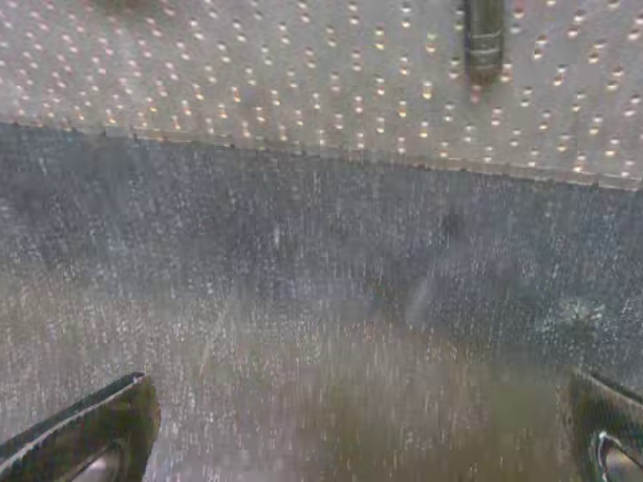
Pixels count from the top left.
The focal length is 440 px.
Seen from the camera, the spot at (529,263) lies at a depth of 22.5 centimetres.
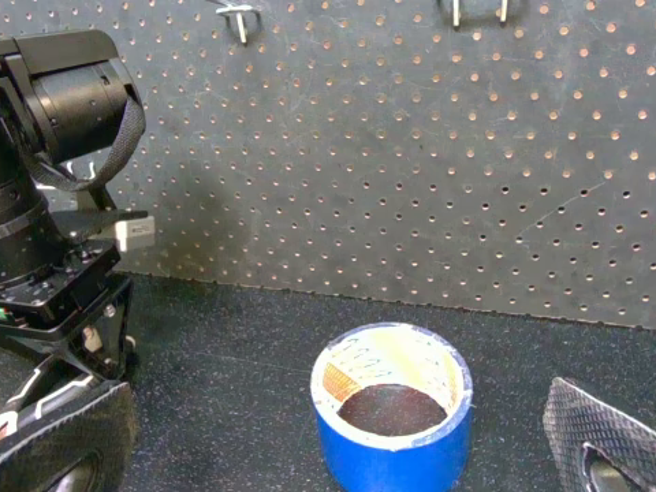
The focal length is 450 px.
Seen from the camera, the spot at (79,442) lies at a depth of 7.8 centimetres.
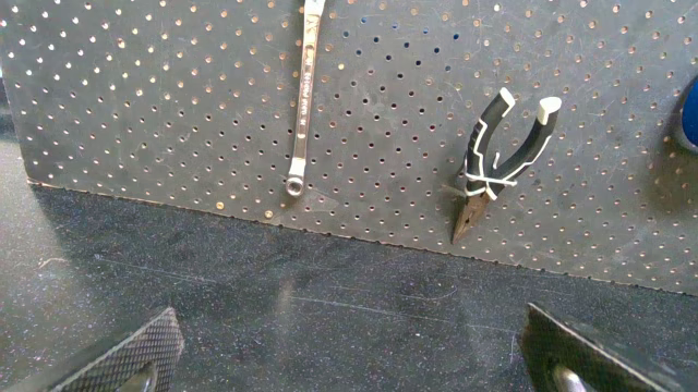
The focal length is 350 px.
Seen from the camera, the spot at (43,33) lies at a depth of 31.1 centimetres.
